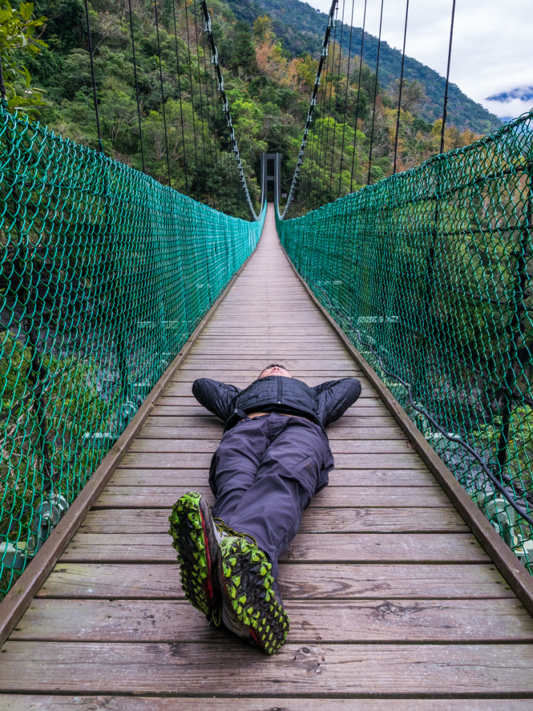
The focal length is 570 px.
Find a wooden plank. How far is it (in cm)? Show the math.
Pixel: (289, 582)
Opposite edges: (48, 582), (509, 589)
Span in pixels = √((509 - 48)² + (589 - 582)²) = 461 px
Real span ≈ 128.6 cm
Distance from the camera = focal length · real span / span in pixels = 570 · 128.6 / 461 = 159.0 cm
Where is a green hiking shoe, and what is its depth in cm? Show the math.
Pixel: (197, 553)
Opposite edges: (187, 494), (209, 621)
Span in pixels = √((209 - 187)² + (621 - 494)²) = 129 px
Real span ≈ 30.2 cm
Distance from the camera = focal length · real span / span in pixels = 570 · 30.2 / 129 = 133.4 cm
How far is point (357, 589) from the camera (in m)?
1.577
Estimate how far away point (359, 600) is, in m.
1.543
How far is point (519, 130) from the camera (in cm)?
169.9
